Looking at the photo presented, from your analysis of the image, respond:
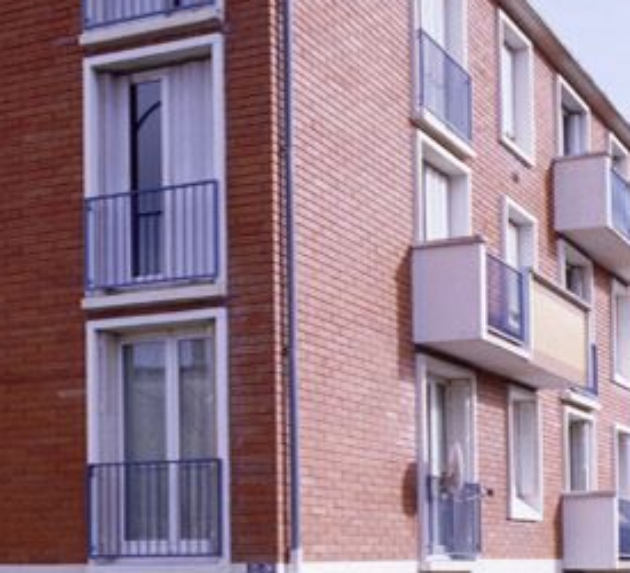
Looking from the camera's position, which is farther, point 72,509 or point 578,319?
point 578,319

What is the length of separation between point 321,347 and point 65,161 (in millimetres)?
3129

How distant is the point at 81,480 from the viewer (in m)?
16.7

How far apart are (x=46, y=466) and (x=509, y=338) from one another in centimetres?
613

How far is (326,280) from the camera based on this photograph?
56.5ft

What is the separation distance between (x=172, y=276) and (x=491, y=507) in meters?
7.53

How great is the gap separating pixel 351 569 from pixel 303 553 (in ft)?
4.46

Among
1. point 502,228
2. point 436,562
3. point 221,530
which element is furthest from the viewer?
point 502,228

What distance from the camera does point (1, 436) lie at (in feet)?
56.6

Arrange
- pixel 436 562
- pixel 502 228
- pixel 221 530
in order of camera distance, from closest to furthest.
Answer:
pixel 221 530, pixel 436 562, pixel 502 228

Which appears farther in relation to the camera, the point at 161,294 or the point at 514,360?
the point at 514,360

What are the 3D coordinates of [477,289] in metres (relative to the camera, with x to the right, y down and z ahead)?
(1.79, 0.04, 19.27)

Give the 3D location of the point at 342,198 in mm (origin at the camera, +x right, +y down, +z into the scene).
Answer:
(279, -897, 17784)

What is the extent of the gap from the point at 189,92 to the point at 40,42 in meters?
1.64

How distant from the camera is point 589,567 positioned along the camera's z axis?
2554cm

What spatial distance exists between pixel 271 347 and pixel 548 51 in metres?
11.8

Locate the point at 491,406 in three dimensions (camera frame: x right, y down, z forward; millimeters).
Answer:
(2277, 1552, 22624)

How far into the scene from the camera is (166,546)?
53.5 ft

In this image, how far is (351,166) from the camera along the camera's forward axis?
1813cm

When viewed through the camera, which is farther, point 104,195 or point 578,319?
point 578,319

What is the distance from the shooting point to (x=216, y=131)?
1665 centimetres

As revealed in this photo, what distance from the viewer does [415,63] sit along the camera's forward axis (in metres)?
20.3

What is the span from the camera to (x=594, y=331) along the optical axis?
97.2 feet
